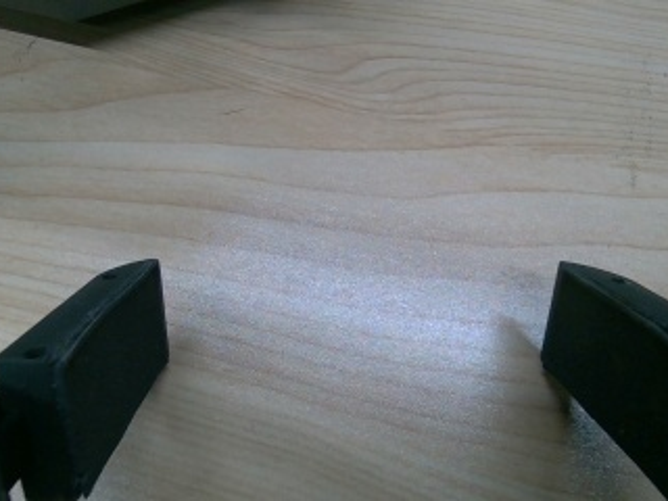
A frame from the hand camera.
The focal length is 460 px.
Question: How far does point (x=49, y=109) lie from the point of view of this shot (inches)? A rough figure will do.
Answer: 3 in

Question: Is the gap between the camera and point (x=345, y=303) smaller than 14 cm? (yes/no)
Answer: yes

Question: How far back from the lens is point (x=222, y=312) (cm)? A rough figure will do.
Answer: 6 cm

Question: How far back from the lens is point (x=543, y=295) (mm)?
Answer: 68 mm

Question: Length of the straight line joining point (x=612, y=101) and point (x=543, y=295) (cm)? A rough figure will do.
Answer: 5 cm

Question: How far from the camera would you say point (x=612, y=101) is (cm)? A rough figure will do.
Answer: 9 cm

